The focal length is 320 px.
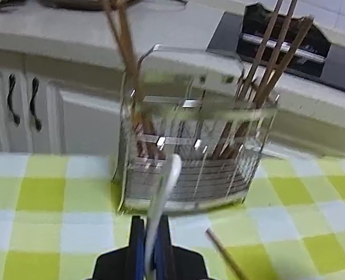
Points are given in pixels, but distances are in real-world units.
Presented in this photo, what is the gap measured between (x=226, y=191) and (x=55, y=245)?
19.6 cm

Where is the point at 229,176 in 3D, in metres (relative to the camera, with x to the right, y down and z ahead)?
(0.062, 0.039, 0.345)

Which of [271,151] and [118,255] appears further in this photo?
[271,151]

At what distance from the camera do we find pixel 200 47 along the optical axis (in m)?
0.599

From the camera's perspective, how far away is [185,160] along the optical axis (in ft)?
1.026

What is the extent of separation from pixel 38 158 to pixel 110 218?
143 mm

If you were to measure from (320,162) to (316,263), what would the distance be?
0.223 m

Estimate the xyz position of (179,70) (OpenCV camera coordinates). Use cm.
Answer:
(1.1, -11.6, 52.7)

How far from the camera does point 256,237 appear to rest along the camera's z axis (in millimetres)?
361

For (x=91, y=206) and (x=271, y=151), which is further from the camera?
(x=271, y=151)

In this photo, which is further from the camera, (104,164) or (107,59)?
(107,59)

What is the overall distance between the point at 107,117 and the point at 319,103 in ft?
1.328

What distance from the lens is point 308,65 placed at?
0.620 metres

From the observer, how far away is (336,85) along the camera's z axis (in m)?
0.553

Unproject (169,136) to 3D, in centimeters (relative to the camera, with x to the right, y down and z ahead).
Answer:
(-0.3, -0.3, 29.3)

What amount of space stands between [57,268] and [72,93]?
0.430 m

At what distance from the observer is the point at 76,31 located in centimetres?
59.3

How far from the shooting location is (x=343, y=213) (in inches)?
16.31

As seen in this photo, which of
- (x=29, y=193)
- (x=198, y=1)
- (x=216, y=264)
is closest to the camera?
(x=216, y=264)

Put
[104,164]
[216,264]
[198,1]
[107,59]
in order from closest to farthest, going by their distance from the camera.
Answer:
[216,264] < [104,164] < [107,59] < [198,1]

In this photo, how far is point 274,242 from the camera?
356 millimetres

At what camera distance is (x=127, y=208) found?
36.2 cm

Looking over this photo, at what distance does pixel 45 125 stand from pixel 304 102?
1.795 ft
